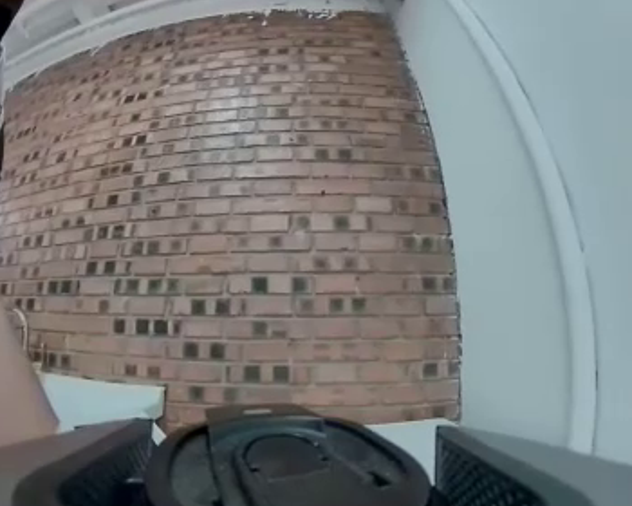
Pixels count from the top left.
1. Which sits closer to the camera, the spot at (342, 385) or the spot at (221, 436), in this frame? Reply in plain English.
It's the spot at (221, 436).
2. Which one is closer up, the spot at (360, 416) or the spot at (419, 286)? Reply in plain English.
I'd say the spot at (360, 416).
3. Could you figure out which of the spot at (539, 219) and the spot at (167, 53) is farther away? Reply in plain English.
That's the spot at (167, 53).
